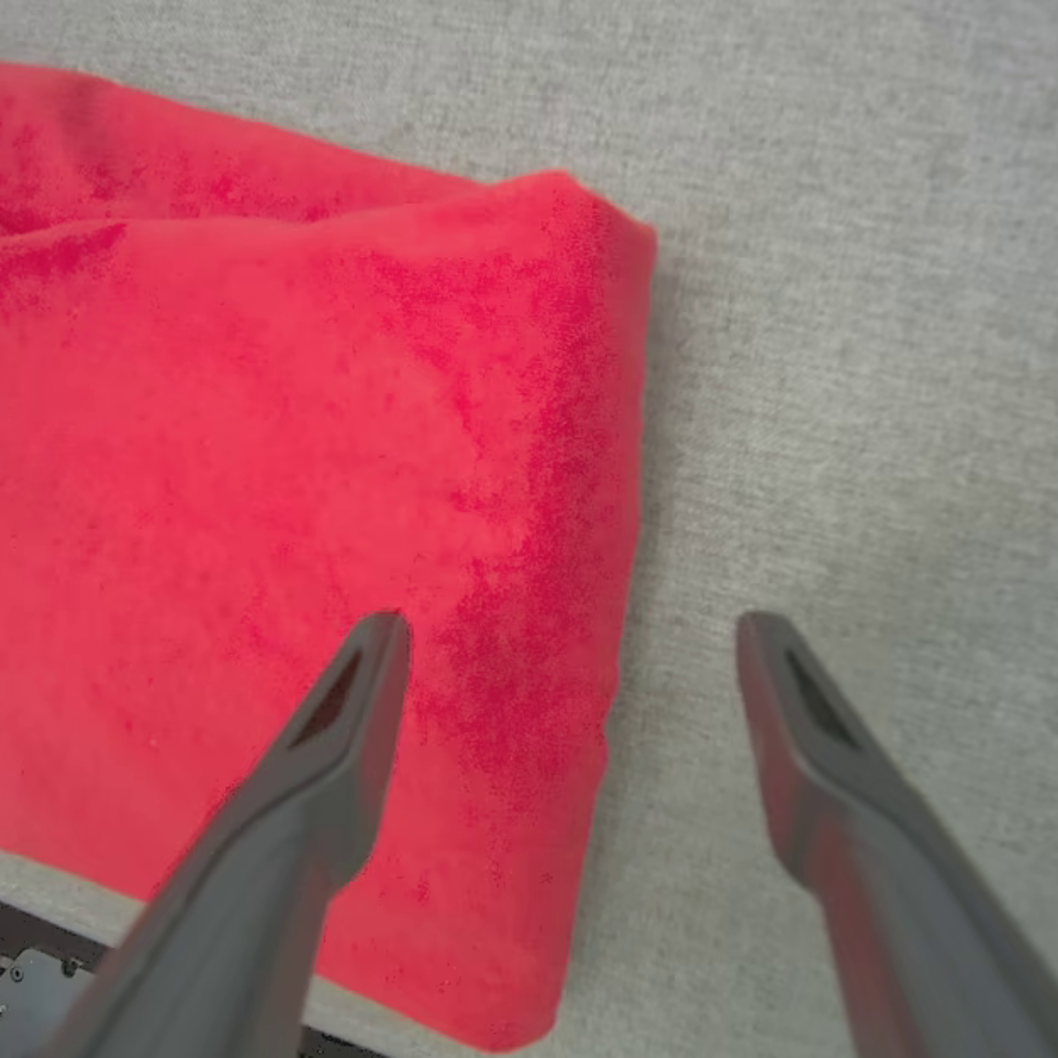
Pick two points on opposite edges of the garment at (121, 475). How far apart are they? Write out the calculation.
Real size: about 15.8 cm
Opposite edges: (43, 859), (197, 110)
Size in pixels = sqrt((197 - 43)^2 + (859 - 110)^2) = 765 px
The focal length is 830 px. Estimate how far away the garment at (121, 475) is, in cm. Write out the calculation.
Distance from the camera = focal length * real size / size in pixels = 830 * 15.8 / 765 = 17.1 cm
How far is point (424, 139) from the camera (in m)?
0.167
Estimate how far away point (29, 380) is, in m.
0.162
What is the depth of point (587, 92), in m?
0.161
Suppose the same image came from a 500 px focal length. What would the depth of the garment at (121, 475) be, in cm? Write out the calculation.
Distance from the camera = focal length * real size / size in pixels = 500 * 15.8 / 765 = 10.3 cm
